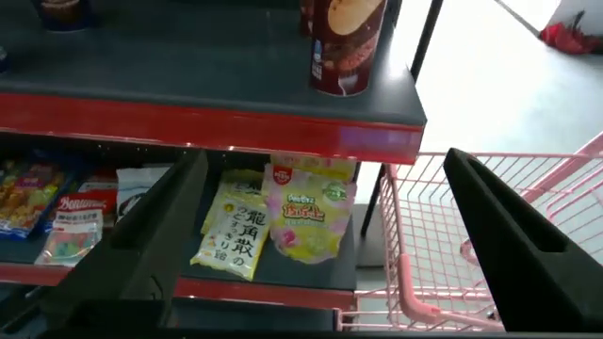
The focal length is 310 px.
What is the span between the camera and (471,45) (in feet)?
8.892

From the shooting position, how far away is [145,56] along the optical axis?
0.368 metres

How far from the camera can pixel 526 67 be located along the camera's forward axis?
254.7 centimetres

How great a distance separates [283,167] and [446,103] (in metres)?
2.028

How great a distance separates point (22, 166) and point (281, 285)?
27.05 inches

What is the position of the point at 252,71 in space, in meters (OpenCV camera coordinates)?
(-0.053, -0.114, 0.354)

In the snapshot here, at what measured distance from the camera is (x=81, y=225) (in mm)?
640

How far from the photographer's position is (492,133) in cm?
202.5

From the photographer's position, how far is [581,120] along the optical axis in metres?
2.164

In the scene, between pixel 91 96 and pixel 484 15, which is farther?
pixel 484 15

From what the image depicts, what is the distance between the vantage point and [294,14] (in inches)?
20.06

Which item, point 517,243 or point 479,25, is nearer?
point 517,243

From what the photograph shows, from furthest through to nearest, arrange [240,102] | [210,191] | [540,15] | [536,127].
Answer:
[540,15], [536,127], [210,191], [240,102]

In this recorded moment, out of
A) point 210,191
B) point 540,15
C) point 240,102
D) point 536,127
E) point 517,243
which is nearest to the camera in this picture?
point 517,243

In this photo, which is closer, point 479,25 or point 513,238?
point 513,238

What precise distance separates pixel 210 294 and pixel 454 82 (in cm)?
240.6

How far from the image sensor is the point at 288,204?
1.869 feet

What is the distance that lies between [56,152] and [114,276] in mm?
912

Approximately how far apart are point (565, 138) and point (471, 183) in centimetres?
258.4

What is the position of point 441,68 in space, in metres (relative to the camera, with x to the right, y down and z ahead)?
(1.147, -0.821, 2.462)

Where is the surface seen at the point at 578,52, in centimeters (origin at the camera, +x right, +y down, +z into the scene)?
(255.4, -108.1, 279.4)

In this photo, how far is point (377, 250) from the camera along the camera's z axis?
121.6 centimetres

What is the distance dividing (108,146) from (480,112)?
226.5 centimetres
